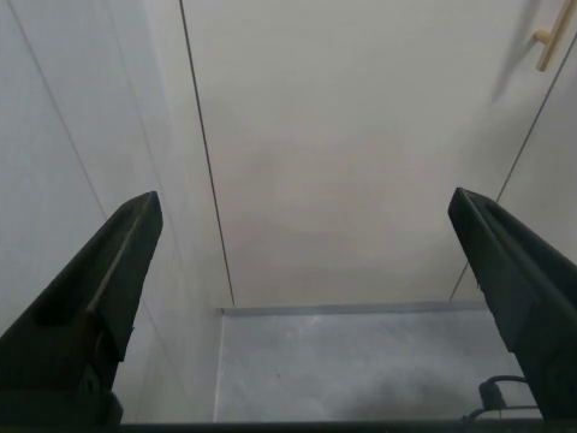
Q1. Which object has the greater depth, the cabinet door located at x=364, y=156 or the grey floor located at x=351, y=361?
A1. the grey floor

Q2. What distance is there between the cabinet door located at x=364, y=156 and the grey floor located at x=351, y=361?
A2. 17.2 in

Q3. Would you say point x=332, y=338 sits under 40 in away from the camera?
A3. yes

